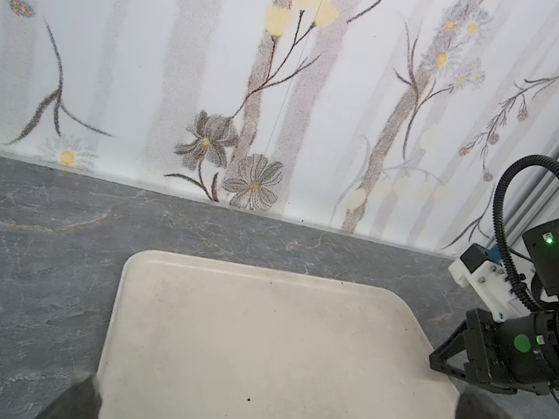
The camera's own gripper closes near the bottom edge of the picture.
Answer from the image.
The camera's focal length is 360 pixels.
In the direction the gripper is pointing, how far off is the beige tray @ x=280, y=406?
0.154 metres from the fingertips.

